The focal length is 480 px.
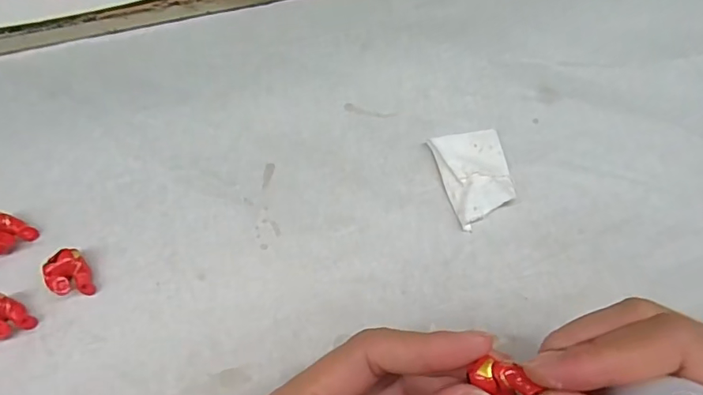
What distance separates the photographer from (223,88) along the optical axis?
273 millimetres

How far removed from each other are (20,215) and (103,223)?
42 millimetres

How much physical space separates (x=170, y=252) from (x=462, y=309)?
0.467ft

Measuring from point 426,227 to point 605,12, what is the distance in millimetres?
186

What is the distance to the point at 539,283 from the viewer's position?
0.229m

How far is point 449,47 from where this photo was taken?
0.287m

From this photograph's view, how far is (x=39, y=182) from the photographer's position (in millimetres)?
247

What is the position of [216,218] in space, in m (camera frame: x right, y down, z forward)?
(-0.067, 0.010, 0.240)

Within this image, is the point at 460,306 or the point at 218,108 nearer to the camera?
the point at 460,306

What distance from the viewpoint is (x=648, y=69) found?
28.4 cm

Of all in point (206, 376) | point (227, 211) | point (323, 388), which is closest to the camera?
point (323, 388)

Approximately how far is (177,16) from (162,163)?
93 mm

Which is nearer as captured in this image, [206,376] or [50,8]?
[206,376]

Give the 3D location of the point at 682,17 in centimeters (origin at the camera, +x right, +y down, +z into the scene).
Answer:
(20.6, -11.2, 30.0)

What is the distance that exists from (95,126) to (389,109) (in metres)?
0.159

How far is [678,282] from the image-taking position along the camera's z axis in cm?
23.5

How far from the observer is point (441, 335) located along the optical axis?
15.6 cm

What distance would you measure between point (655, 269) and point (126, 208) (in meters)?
0.263

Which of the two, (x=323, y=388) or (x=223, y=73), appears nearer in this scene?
(x=323, y=388)

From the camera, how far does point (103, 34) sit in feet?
0.907

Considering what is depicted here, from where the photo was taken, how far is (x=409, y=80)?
0.911 ft

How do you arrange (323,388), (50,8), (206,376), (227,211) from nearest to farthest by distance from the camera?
(323,388) → (206,376) → (227,211) → (50,8)

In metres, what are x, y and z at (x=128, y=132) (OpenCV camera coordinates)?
(-0.119, -0.035, 0.257)
